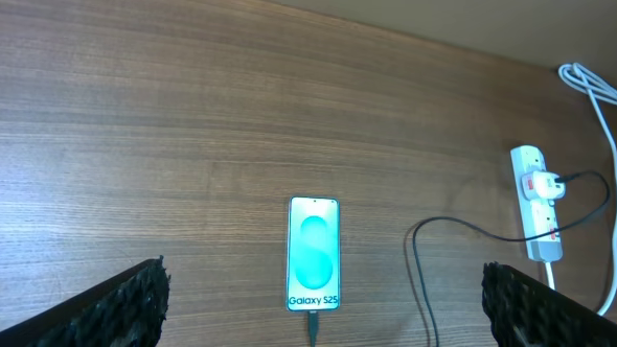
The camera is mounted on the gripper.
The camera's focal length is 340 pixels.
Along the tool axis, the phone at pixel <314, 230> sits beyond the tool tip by 30cm.
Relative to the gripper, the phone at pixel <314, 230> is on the left.
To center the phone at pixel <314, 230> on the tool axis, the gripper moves 2cm to the left and 22cm down.
